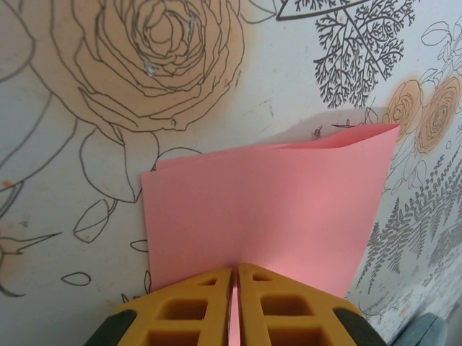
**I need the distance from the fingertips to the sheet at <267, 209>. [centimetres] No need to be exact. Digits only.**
3

